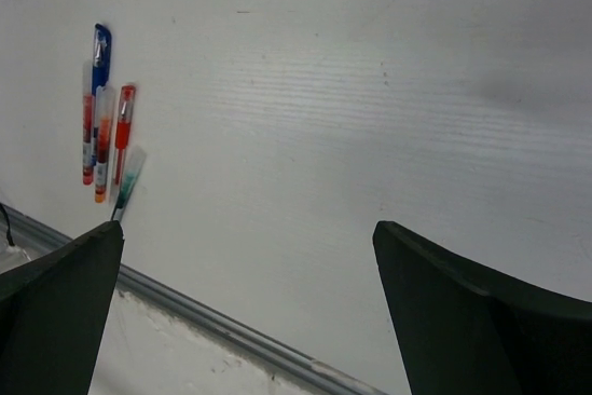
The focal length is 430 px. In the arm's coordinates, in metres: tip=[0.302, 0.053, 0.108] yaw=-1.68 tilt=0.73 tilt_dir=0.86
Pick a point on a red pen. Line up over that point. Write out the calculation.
Red pen: at (128, 92)
Going straight down, the gripper lands at: (377, 130)
Error right in the picture ≈ -0.209 m
Error up in the picture ≈ -0.012 m (measured parallel to the ground, though from here the point appears above the landing spot)
Picture right, in the arm's axes = (cos(yaw), sin(yaw)) = (cos(-1.68), sin(-1.68)) = (-0.109, -0.994)
Picture up, in the arm's axes = (-sin(yaw), cos(yaw)) = (0.994, -0.109)
Move = error right * picture right + error up * picture up = -0.209 * (-0.109, -0.994) + (-0.012) * (0.994, -0.109) = (0.011, 0.209) m
New position = tip + move = (0.302, 0.053) + (0.011, 0.209) = (0.313, 0.262) m
Length of the move = sqrt(0.011^2 + 0.209^2) = 0.209 m
Lined up already (within 0.02 m)? 0.209 >= 0.02, so no
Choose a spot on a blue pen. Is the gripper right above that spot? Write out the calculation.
Blue pen: at (101, 33)
Going straight down, the gripper lands at: (377, 130)
Error right in the picture ≈ -0.230 m
Error up in the picture ≈ 0.034 m
Picture right, in the arm's axes = (cos(yaw), sin(yaw)) = (cos(-1.68), sin(-1.68)) = (-0.109, -0.994)
Picture up, in the arm's axes = (-sin(yaw), cos(yaw)) = (0.994, -0.109)
Move = error right * picture right + error up * picture up = -0.230 * (-0.109, -0.994) + 0.034 * (0.994, -0.109) = (0.059, 0.225) m
New position = tip + move = (0.302, 0.053) + (0.059, 0.225) = (0.361, 0.278) m
Length of the move = sqrt(0.059^2 + 0.225^2) = 0.233 m
Lined up (within 0.02 m)? 0.233 >= 0.02, so no
